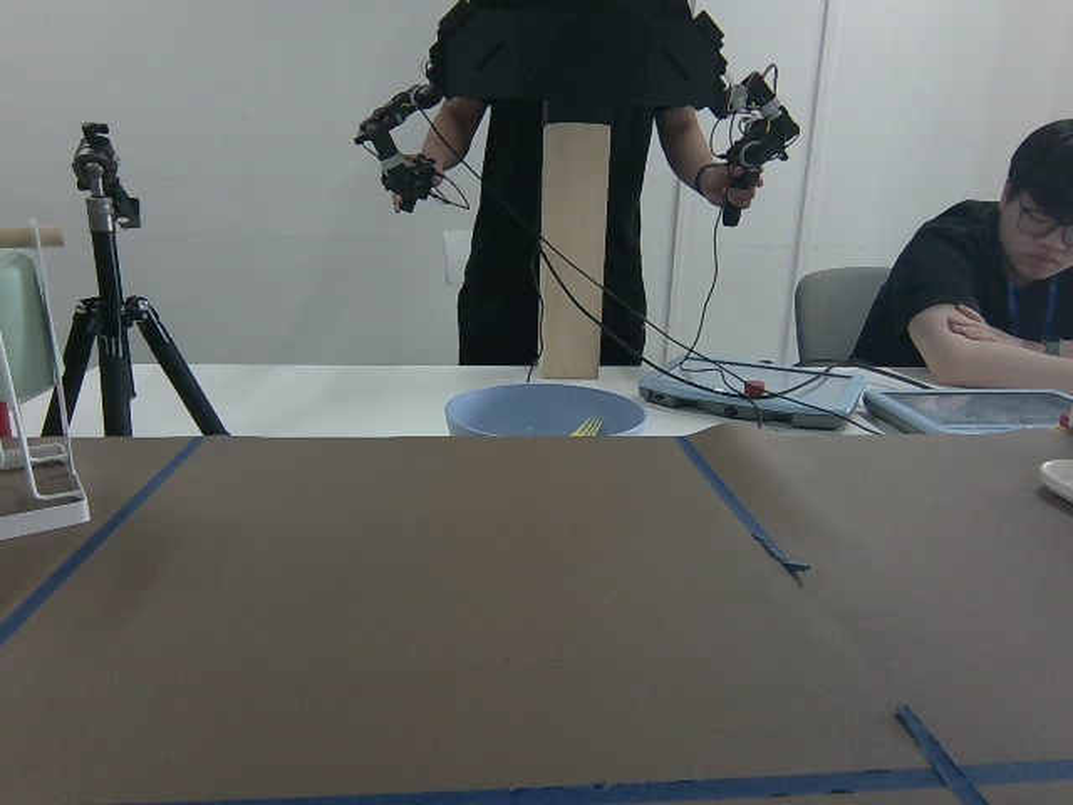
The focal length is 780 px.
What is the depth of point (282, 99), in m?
2.251
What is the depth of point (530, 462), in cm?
60.2
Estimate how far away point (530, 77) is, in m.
1.121
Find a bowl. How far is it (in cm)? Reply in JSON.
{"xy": [523, 410], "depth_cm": 83.1}
